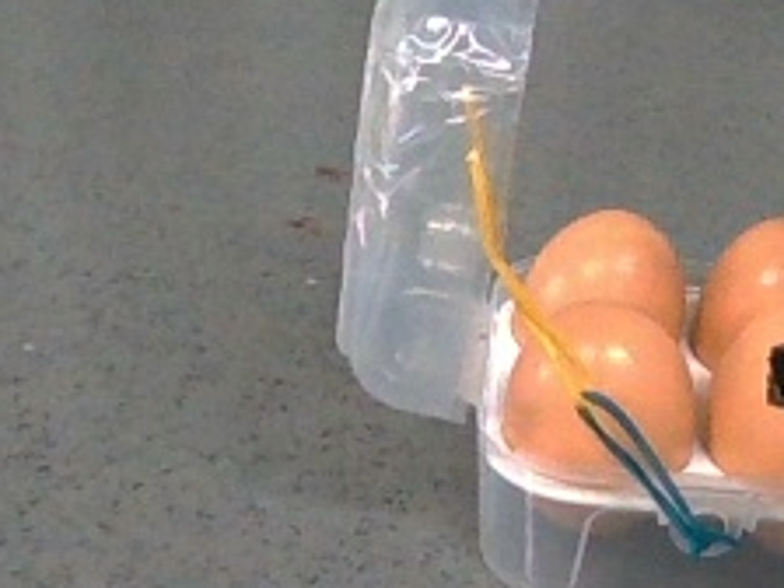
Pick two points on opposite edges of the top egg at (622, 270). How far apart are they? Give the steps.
Actual span: about 3.6 cm
Edge pixels: (536, 258), (685, 279)
Span in the image = sqrt((685 - 536)^2 + (279 - 258)^2) = 150 px
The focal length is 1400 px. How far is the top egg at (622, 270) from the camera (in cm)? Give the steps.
Distance from the camera = focal length * actual span / span in the image = 1400 * 3.6 / 150 = 33.6 cm
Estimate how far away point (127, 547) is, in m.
0.32
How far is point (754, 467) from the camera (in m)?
0.29
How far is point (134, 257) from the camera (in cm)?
44.6
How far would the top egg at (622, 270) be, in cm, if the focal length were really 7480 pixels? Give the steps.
Distance from the camera = focal length * actual span / span in the image = 7480 * 3.6 / 150 = 179.5 cm
